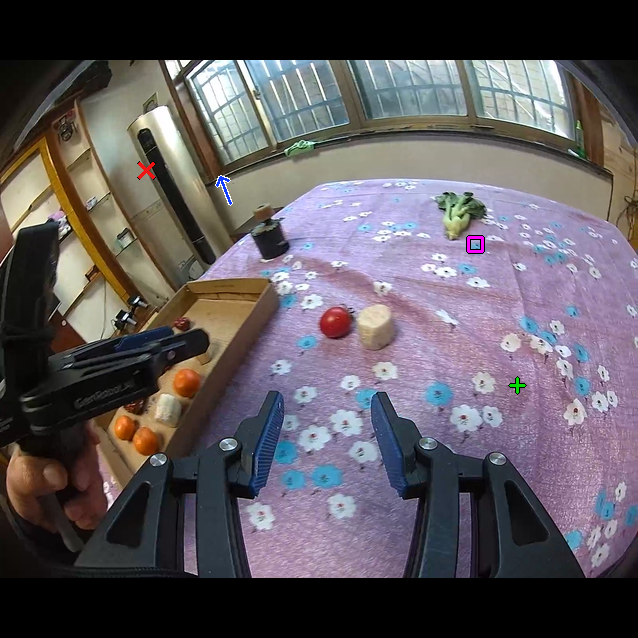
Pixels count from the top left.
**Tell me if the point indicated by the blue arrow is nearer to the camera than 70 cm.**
no

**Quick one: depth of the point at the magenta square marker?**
28.7 cm

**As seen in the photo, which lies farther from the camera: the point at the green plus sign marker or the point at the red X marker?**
the point at the red X marker

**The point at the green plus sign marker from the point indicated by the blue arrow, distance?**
218.8 cm

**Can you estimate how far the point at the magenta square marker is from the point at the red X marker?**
215.4 cm

